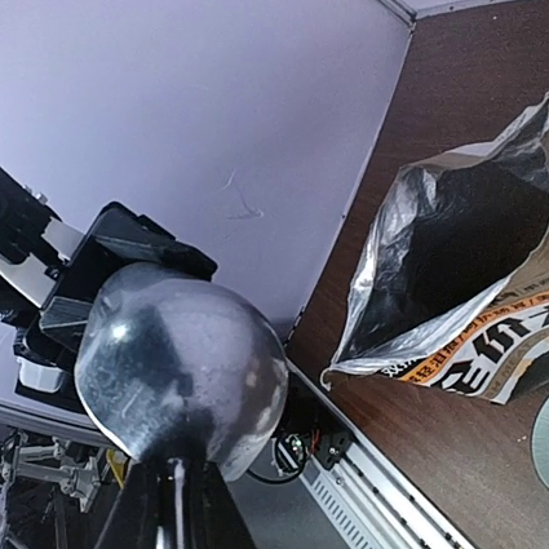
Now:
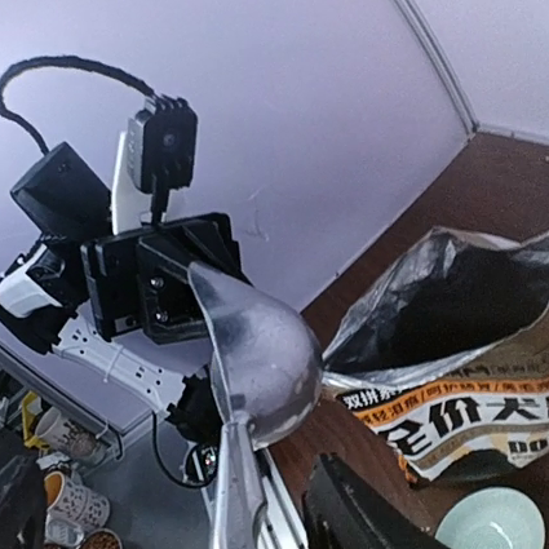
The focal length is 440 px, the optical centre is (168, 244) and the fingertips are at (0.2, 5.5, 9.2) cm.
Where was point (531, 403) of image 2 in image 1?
out of view
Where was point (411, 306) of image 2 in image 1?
[413, 251]
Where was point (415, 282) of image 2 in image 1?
[405, 228]
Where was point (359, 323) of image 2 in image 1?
[365, 296]
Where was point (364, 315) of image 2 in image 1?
[367, 286]
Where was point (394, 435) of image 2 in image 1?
[448, 383]
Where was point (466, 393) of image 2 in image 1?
[504, 316]
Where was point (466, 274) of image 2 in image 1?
[456, 195]
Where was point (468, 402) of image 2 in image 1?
[509, 322]
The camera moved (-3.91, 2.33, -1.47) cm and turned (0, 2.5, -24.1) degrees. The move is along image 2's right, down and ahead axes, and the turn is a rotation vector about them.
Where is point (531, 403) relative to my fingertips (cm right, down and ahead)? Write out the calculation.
In image 1: out of view, so can't triangulate
Depth ~ 20.5 cm
Right of the camera ~ 23.8 cm
Down from the camera ~ 10.4 cm
From the fingertips = (right, down, depth) - fingertips = (23.8, 10.4, 20.5) - (0.2, 5.5, 9.2) = (23.6, 4.9, 11.3) cm
Between the fingers? no
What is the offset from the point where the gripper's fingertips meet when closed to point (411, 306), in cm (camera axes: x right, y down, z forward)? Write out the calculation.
In image 1: (413, 251)
Lens distortion: too large to triangulate
Depth ~ 27.1 cm
Right of the camera ~ 16.9 cm
Down from the camera ~ 4.3 cm
From the fingertips = (right, down, depth) - fingertips = (16.9, 4.3, 27.1) - (0.2, 5.5, 9.2) = (16.7, -1.2, 17.9) cm
Between the fingers? no
